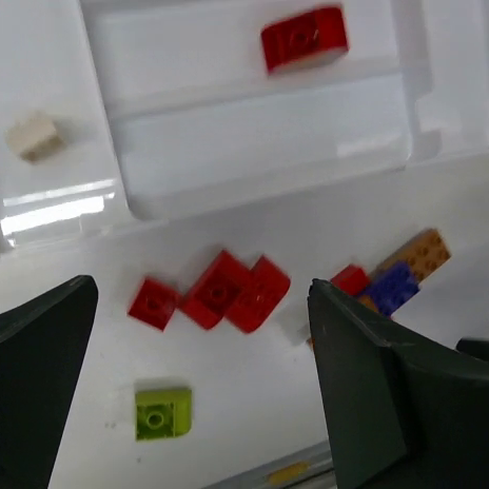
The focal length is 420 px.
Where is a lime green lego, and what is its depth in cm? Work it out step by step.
Location: (163, 410)
Edge pixels: (136, 415), (190, 414)
Size in pixels = √((190 − 136)² + (415 − 414)²) = 54 px
Physical size ≈ 4.3 cm
Distance from the camera = focal length × physical size / size in pixels = 420 × 4.3 / 54 = 33.4 cm
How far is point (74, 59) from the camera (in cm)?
30.8
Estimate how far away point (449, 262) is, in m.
0.396
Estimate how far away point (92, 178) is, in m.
0.318
